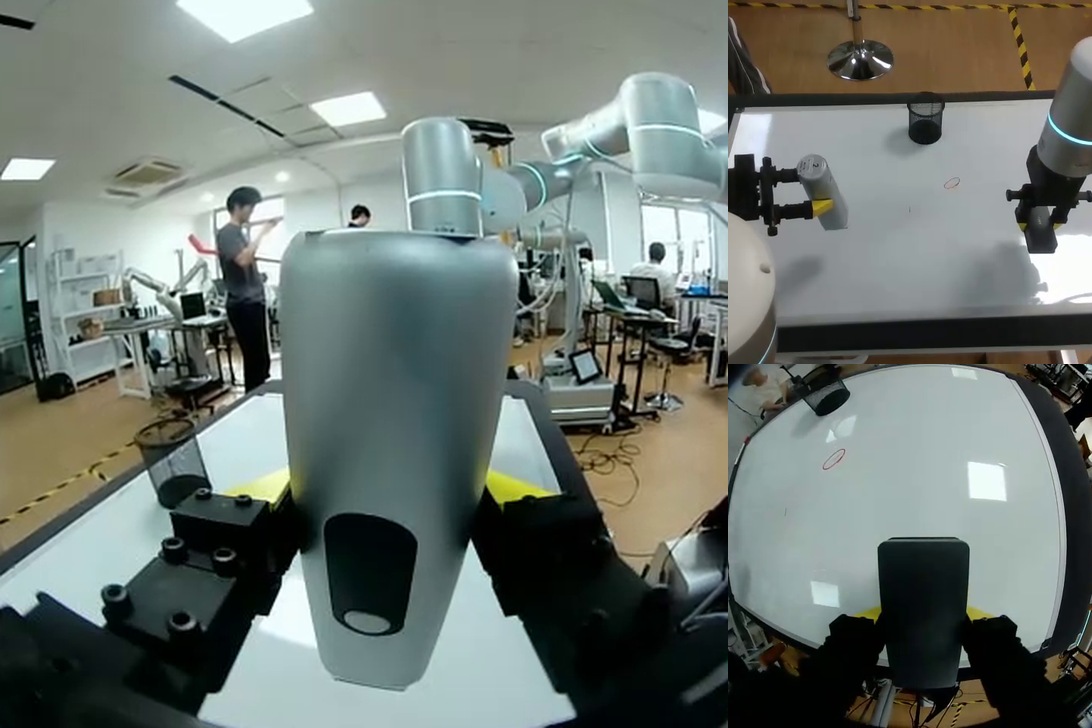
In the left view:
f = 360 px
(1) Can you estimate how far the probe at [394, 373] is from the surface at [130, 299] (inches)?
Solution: ~149.1 in.
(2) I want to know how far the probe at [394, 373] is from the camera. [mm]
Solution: ~70 mm.
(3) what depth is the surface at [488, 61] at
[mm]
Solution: ~1828 mm.
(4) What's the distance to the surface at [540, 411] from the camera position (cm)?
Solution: ~59.1 cm.
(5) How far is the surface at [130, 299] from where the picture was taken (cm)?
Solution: ~296.1 cm.
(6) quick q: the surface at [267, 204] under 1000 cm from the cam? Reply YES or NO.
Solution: YES.
